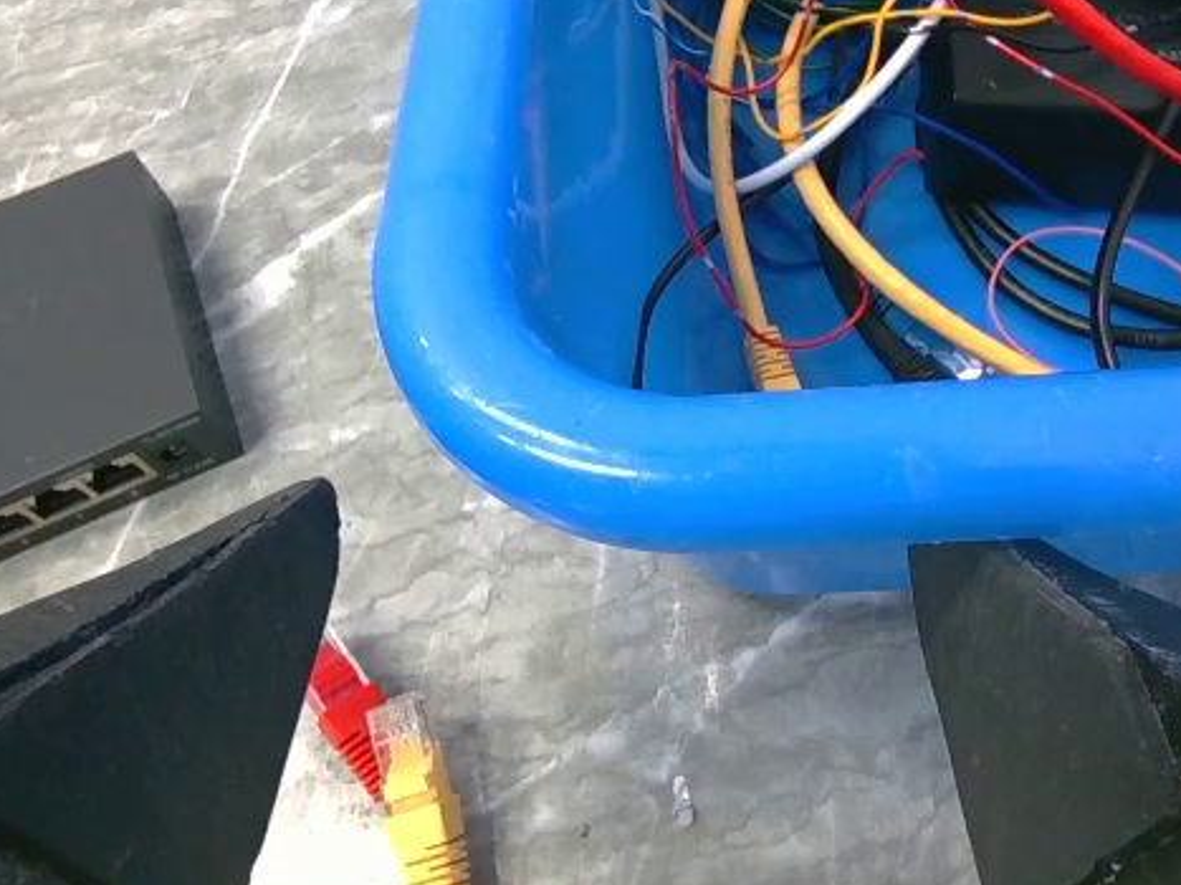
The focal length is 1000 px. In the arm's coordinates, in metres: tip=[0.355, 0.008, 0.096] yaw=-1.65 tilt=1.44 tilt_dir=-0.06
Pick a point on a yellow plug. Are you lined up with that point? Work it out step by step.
Yellow plug: at (426, 812)
Going straight down, the gripper lands at: (615, 507)
Error right in the image ≈ -0.047 m
Error up in the image ≈ -0.032 m
Image right, in the arm's axes = (cos(yaw), sin(yaw)) = (cos(-1.65), sin(-1.65)) = (-0.079, -0.997)
Image up, in the arm's axes = (-sin(yaw), cos(yaw)) = (0.997, -0.079)
Move = error right * image right + error up * image up = -0.047 * (-0.079, -0.997) + (-0.032) * (0.997, -0.079) = (-0.028, 0.049) m
Target = tip + move = (0.355, 0.008) + (-0.028, 0.049) = (0.327, 0.057) m
Distance to move = sqrt((-0.028)^2 + 0.049^2) = 0.056 m
Lined up (within 0.02 m)? 0.056 >= 0.02, so no
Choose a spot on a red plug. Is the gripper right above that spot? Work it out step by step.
Red plug: at (342, 694)
Going straight down, the gripper lands at: (615, 507)
Error right in the image ≈ -0.070 m
Error up in the image ≈ -0.008 m
Image right, in the arm's axes = (cos(yaw), sin(yaw)) = (cos(-1.65), sin(-1.65)) = (-0.079, -0.997)
Image up, in the arm's axes = (-sin(yaw), cos(yaw)) = (0.997, -0.079)
Move = error right * image right + error up * image up = -0.070 * (-0.079, -0.997) + (-0.008) * (0.997, -0.079) = (-0.002, 0.070) m
Target = tip + move = (0.355, 0.008) + (-0.002, 0.070) = (0.353, 0.078) m
Distance to move = sqrt((-0.002)^2 + 0.070^2) = 0.070 m
Lined up (within 0.02 m)? 0.070 >= 0.02, so no
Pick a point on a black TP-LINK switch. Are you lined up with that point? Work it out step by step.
Black TP-LINK switch: at (21, 378)
Going straight down, the gripper lands at: (615, 507)
Error right in the image ≈ -0.163 m
Error up in the image ≈ 0.069 m
Image right, in the arm's axes = (cos(yaw), sin(yaw)) = (cos(-1.65), sin(-1.65)) = (-0.079, -0.997)
Image up, in the arm's axes = (-sin(yaw), cos(yaw)) = (0.997, -0.079)
Move = error right * image right + error up * image up = -0.163 * (-0.079, -0.997) + 0.069 * (0.997, -0.079) = (0.082, 0.157) m
Target = tip + move = (0.355, 0.008) + (0.082, 0.157) = (0.437, 0.165) m
Distance to move = sqrt(0.082^2 + 0.157^2) = 0.177 m
Lined up (within 0.02 m)? 0.177 >= 0.02, so no
